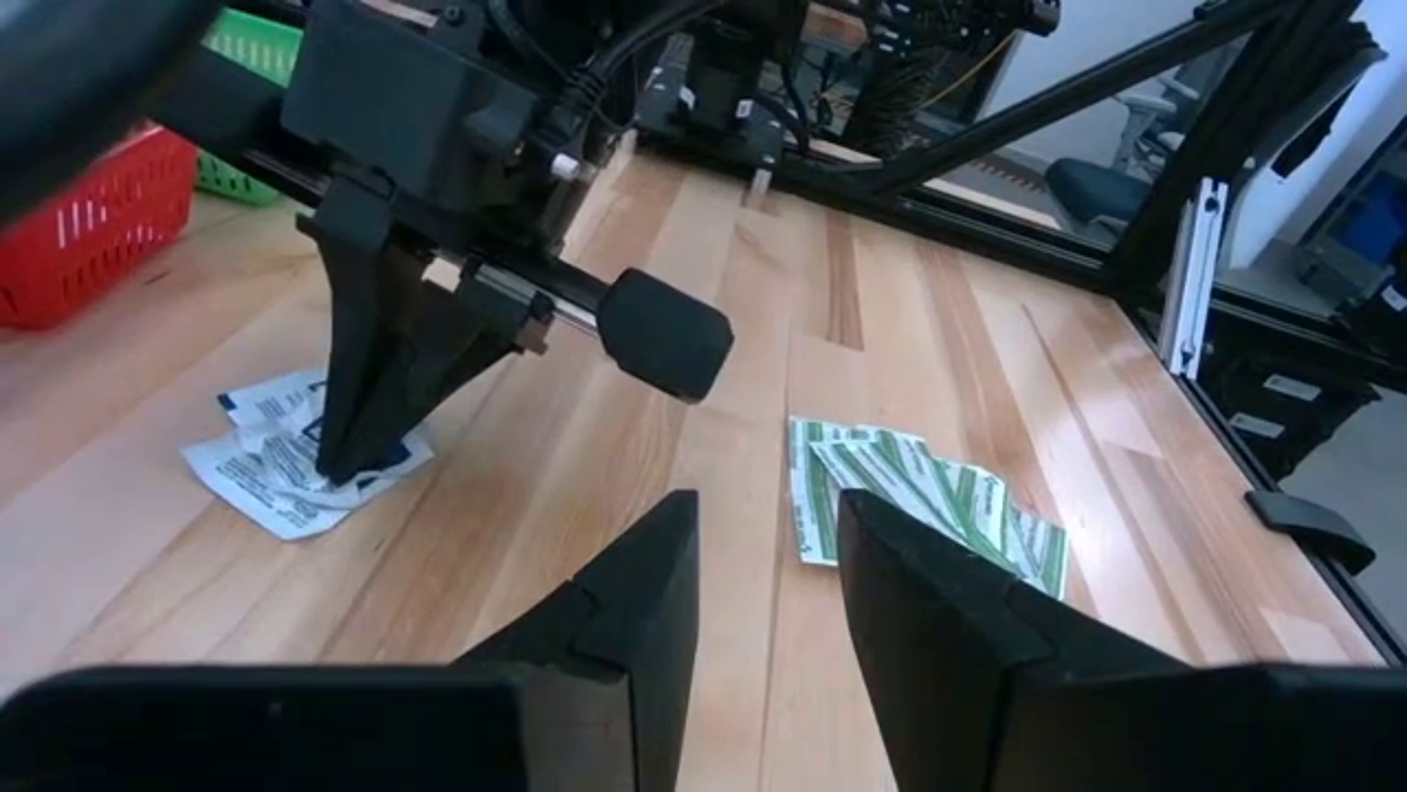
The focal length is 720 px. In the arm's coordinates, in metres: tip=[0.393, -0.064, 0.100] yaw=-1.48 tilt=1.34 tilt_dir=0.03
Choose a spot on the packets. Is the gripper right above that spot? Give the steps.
Packets: pixel (275, 449)
Where the gripper would land: below the picture
Gap right in the picture ≈ -0.132 m
Gap up in the picture ≈ 0.103 m
Picture right, in the arm's axes = (cos(yaw), sin(yaw)) = (cos(-1.48), sin(-1.48)) = (0.091, -0.996)
Picture up, in the arm's axes = (-sin(yaw), cos(yaw)) = (0.996, 0.091)
Move = gap right * picture right + gap up * picture up = -0.132 * (0.091, -0.996) + 0.103 * (0.996, 0.091) = (0.091, 0.141) m
Target = tip + move = (0.393, -0.064) + (0.091, 0.141) = (0.484, 0.077) m
Distance to move = sqrt(0.091^2 + 0.141^2) = 0.168 m
Lined up (within 0.02 m)? 0.168 >= 0.02, so no
